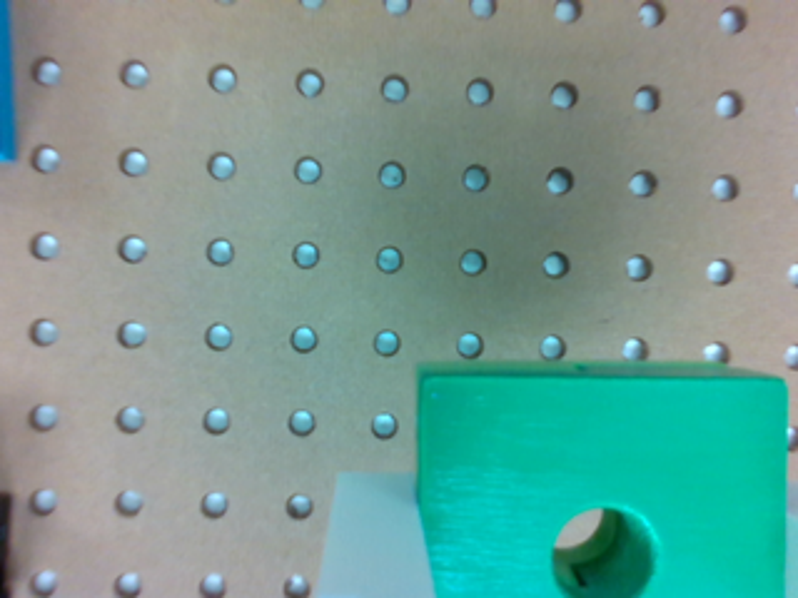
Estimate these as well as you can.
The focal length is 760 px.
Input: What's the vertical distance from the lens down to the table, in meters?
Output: The camera is at 0.231 m.
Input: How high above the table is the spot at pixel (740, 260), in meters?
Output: It's 0.000 m up.
